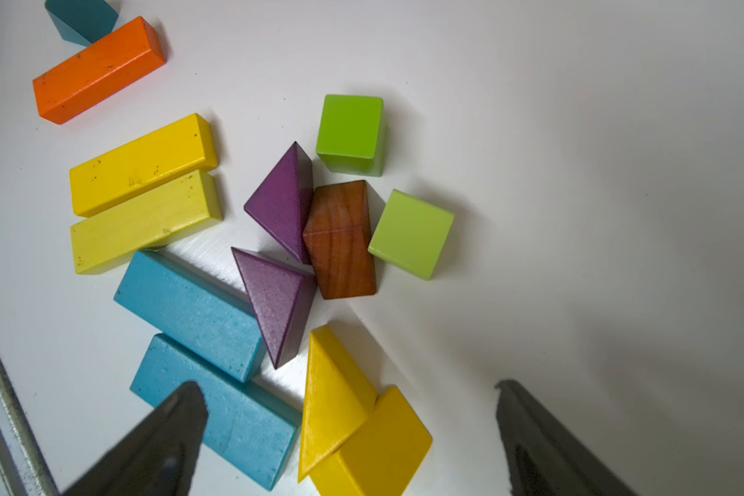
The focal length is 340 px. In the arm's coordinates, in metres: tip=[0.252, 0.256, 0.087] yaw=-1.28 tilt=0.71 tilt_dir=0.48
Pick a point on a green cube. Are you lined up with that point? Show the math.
Green cube: pixel (415, 224)
Going straight down, the gripper lands at: (366, 357)
Gap right in the image ≈ 0.024 m
Gap up in the image ≈ 0.057 m
Image right, in the arm's axes = (cos(yaw), sin(yaw)) = (cos(-1.28), sin(-1.28)) = (0.287, -0.958)
Image up, in the arm's axes = (-sin(yaw), cos(yaw)) = (0.958, 0.287)
Move = gap right × image right + gap up × image up = 0.024 × (0.287, -0.958) + 0.057 × (0.958, 0.287) = (0.061, -0.007) m
Target = tip + move = (0.252, 0.256) + (0.061, -0.007) = (0.313, 0.249) m
Length of the move = √(0.061² + (-0.007)²) = 0.061 m
Lined up (within 0.02 m)? 0.061 ≥ 0.02, so no
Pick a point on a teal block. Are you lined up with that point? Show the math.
Teal block: pixel (254, 424)
Going straight down, the gripper lands at: (366, 357)
Gap right in the image ≈ -0.054 m
Gap up in the image ≈ -0.030 m
Image right, in the arm's axes = (cos(yaw), sin(yaw)) = (cos(-1.28), sin(-1.28)) = (0.287, -0.958)
Image up, in the arm's axes = (-sin(yaw), cos(yaw)) = (0.958, 0.287)
Move = gap right × image right + gap up × image up = -0.054 × (0.287, -0.958) + (-0.030) × (0.958, 0.287) = (-0.044, 0.043) m
Target = tip + move = (0.252, 0.256) + (-0.044, 0.043) = (0.208, 0.299) m
Length of the move = √((-0.044)² + 0.043²) = 0.062 m
Lined up (within 0.02 m)? 0.062 ≥ 0.02, so no
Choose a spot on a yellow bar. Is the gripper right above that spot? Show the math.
Yellow bar: pixel (168, 213)
Going straight down, the gripper lands at: (366, 357)
Gap right in the image ≈ -0.113 m
Gap up in the image ≈ 0.070 m
Image right, in the arm's axes = (cos(yaw), sin(yaw)) = (cos(-1.28), sin(-1.28)) = (0.287, -0.958)
Image up, in the arm's axes = (-sin(yaw), cos(yaw)) = (0.958, 0.287)
Move = gap right × image right + gap up × image up = -0.113 × (0.287, -0.958) + 0.070 × (0.958, 0.287) = (0.035, 0.128) m
Target = tip + move = (0.252, 0.256) + (0.035, 0.128) = (0.287, 0.384) m
Length of the move = √(0.035² + 0.128²) = 0.133 m
Lined up (within 0.02 m)? 0.133 ≥ 0.02, so no
